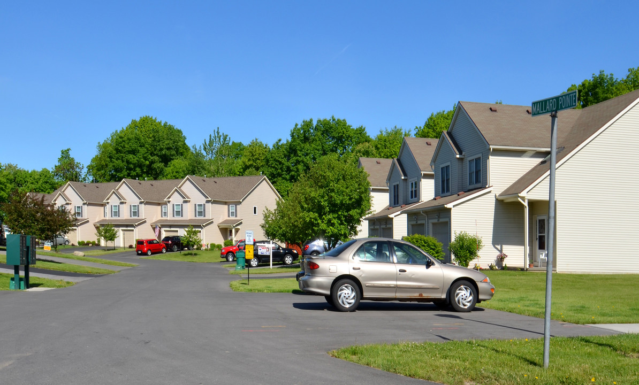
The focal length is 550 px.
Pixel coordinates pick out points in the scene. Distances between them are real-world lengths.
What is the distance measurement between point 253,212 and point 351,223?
29.6 metres

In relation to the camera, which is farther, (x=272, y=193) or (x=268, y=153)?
(x=268, y=153)

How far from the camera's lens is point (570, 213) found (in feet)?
86.7

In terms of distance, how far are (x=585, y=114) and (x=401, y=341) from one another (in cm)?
2718

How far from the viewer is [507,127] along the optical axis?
3050 centimetres

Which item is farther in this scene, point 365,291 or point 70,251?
point 70,251

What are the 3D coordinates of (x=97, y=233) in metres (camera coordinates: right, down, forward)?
(-25.98, 4.86, 64.19)

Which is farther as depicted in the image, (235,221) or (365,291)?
(235,221)

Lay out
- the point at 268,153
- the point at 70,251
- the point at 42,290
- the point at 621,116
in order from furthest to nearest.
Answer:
the point at 268,153, the point at 70,251, the point at 621,116, the point at 42,290

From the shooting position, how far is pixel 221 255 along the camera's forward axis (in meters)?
46.2

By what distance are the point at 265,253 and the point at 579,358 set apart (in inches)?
1252

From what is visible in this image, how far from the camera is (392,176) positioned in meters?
42.7

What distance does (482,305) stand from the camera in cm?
1466

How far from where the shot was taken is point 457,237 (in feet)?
90.7

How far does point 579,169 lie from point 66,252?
1841 inches

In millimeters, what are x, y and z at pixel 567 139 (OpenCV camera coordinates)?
(13240, -2842, 29250)

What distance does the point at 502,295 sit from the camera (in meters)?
17.2

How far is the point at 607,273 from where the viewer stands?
86.5 ft

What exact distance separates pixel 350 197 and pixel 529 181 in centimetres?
1124

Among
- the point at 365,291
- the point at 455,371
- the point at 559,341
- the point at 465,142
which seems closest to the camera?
the point at 455,371

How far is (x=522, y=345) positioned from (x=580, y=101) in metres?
51.2

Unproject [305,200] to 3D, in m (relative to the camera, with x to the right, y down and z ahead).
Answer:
(-0.92, 0.52, 37.06)

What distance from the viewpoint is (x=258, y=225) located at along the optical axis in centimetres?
6356
